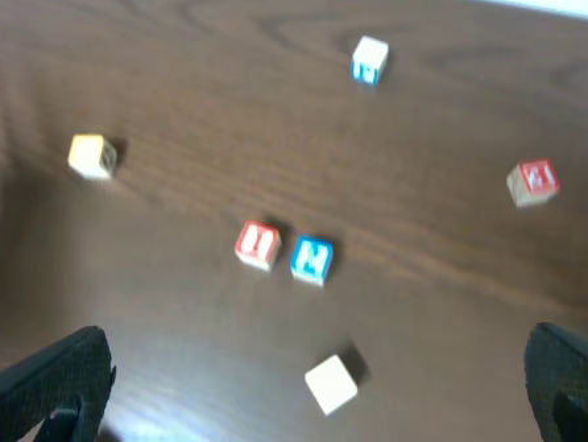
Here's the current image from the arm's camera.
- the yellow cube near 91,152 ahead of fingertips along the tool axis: 323 mm
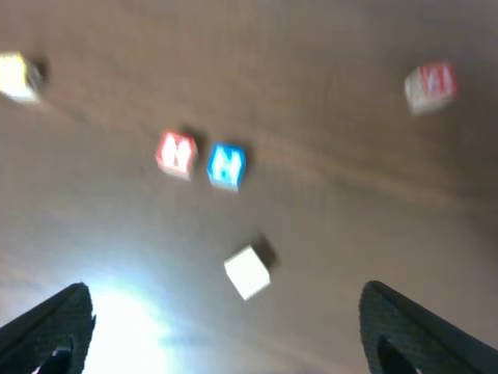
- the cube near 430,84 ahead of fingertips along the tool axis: 256 mm
